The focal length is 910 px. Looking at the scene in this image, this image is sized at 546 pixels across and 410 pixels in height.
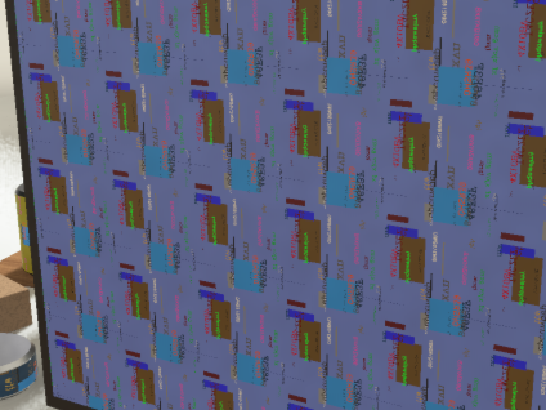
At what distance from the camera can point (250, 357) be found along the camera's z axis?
0.595 metres

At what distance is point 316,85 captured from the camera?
51.5 cm

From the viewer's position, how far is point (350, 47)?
1.631 ft

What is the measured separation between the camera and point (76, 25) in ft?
1.940

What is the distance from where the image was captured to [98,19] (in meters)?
0.581
